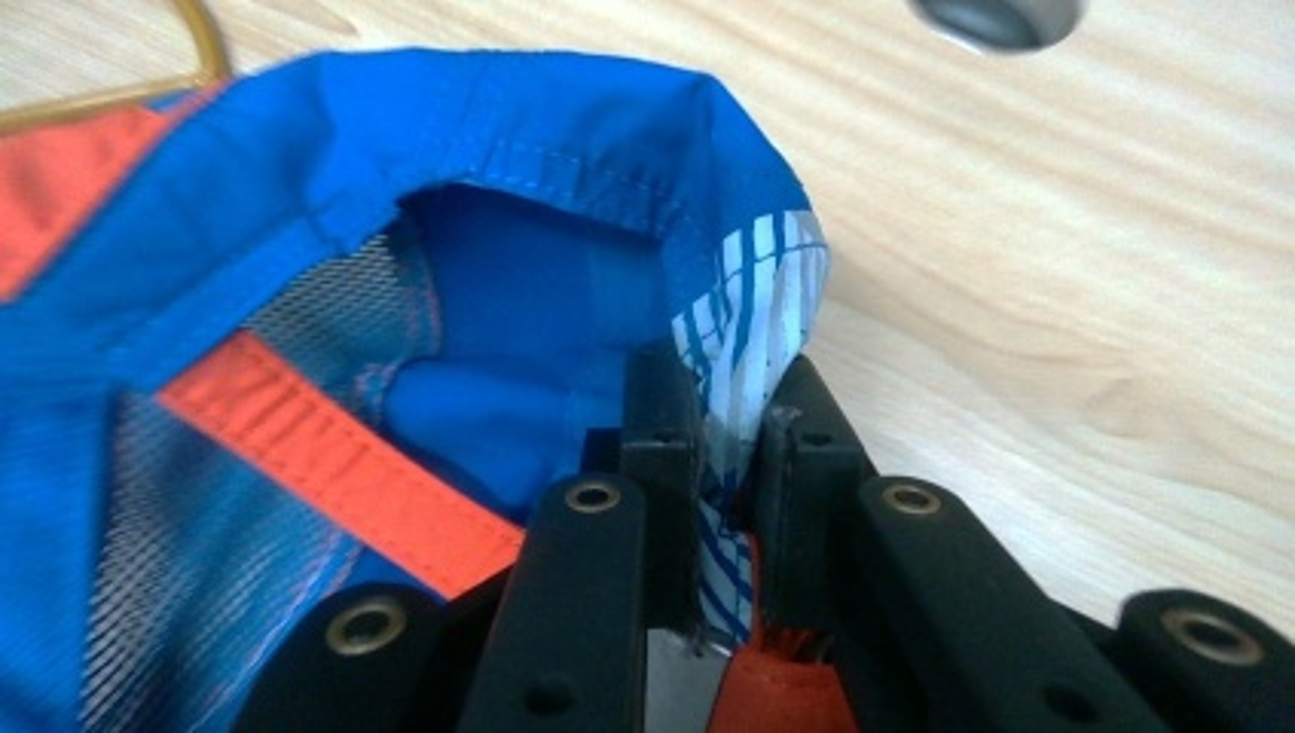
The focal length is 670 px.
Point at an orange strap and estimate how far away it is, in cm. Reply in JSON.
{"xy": [239, 395], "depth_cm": 9.1}
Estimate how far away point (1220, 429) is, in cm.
13.8
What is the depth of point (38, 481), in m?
0.092
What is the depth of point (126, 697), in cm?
8.9
